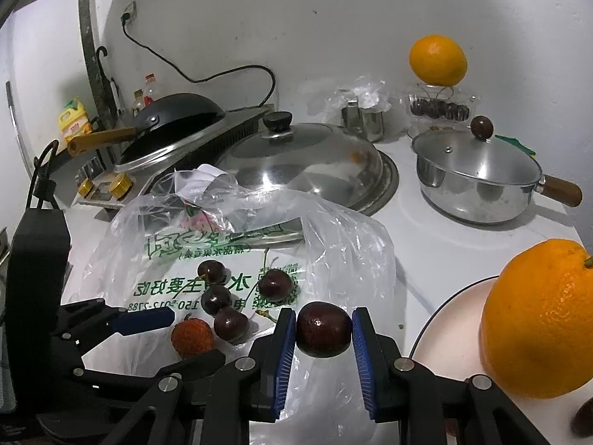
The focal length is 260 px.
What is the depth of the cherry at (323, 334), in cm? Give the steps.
Physical size ≈ 2.6 cm
Endpoints: (322, 358), (325, 302)
Apparent size = √((325 − 322)² + (358 − 302)²) = 56 px
Depth = focal length × physical size ÷ apparent size = 260 × 2.6 ÷ 56 = 12.1 cm
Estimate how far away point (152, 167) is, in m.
0.329
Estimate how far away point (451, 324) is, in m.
0.153
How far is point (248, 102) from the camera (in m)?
0.607
